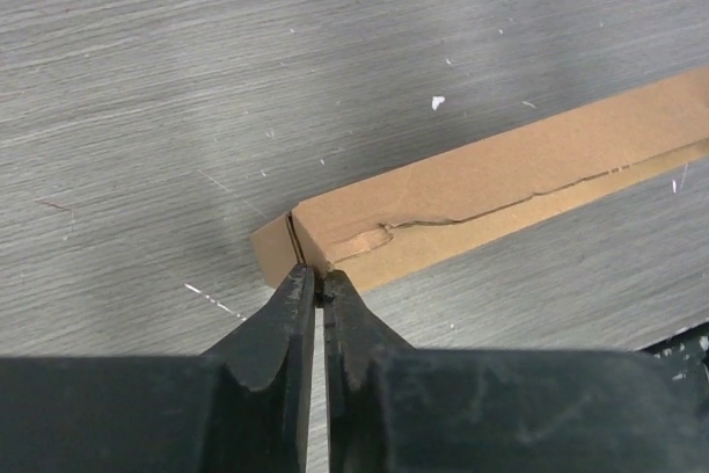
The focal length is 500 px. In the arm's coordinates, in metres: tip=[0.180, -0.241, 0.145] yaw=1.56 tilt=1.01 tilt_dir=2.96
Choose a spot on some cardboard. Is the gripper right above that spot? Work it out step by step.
Cardboard: pixel (377, 228)
Spot straight below the gripper: (257, 278)
Error right in the picture ≈ 0.018 m
Error up in the picture ≈ 0.015 m
Picture right, in the arm's axes = (cos(yaw), sin(yaw)) = (cos(1.56), sin(1.56)) = (0.011, 1.000)
Picture up, in the arm's axes = (-sin(yaw), cos(yaw)) = (-1.000, 0.011)
Move = error right × picture right + error up × picture up = 0.018 × (0.011, 1.000) + 0.015 × (-1.000, 0.011) = (-0.015, 0.018) m
New position = tip + move = (0.180, -0.241) + (-0.015, 0.018) = (0.165, -0.223) m
Length of the move = √((-0.015)² + 0.018²) = 0.023 m
Lined up (within 0.02 m)? 0.023 ≥ 0.02, so no
